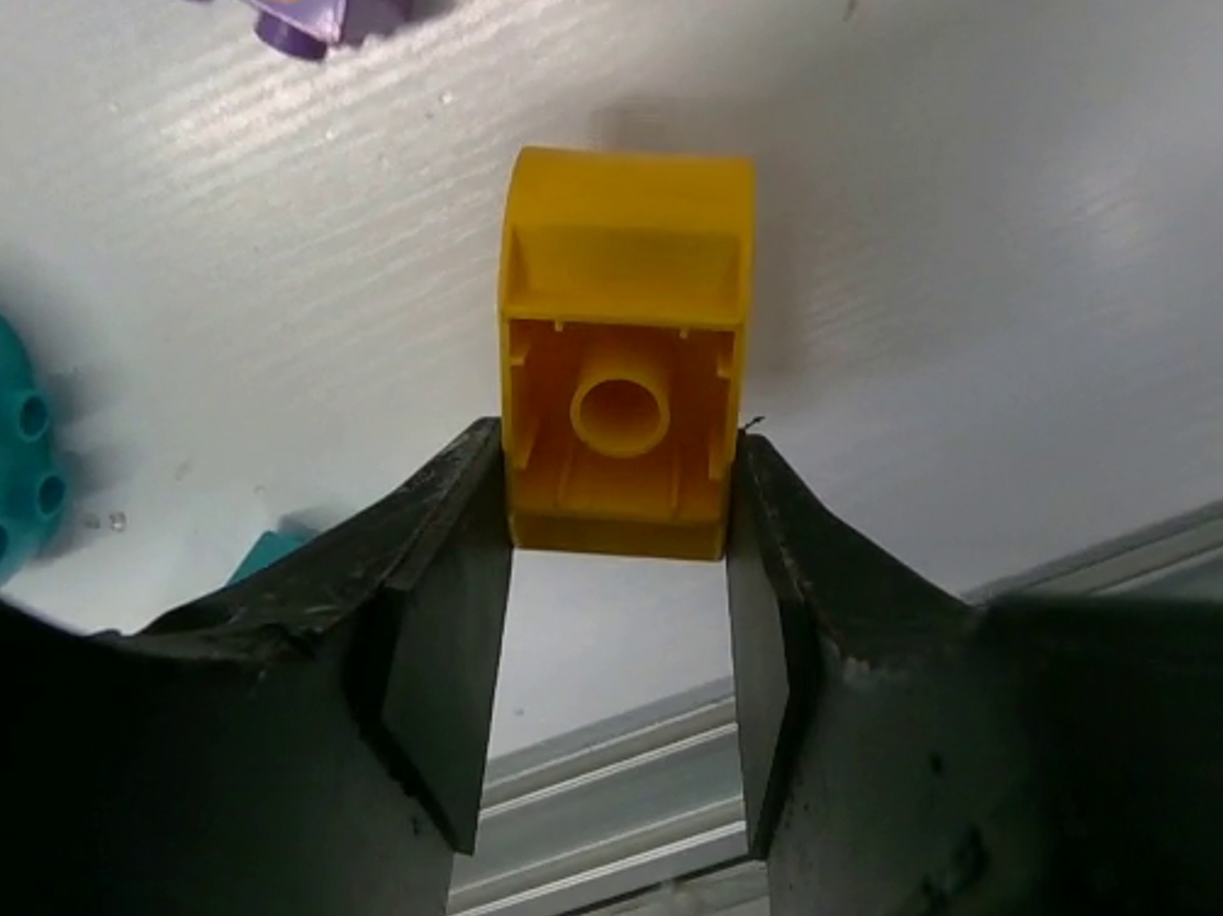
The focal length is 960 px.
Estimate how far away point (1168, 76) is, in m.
0.145
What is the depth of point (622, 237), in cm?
11.9
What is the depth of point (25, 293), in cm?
16.4
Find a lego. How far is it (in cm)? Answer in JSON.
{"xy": [627, 249], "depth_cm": 12.0}
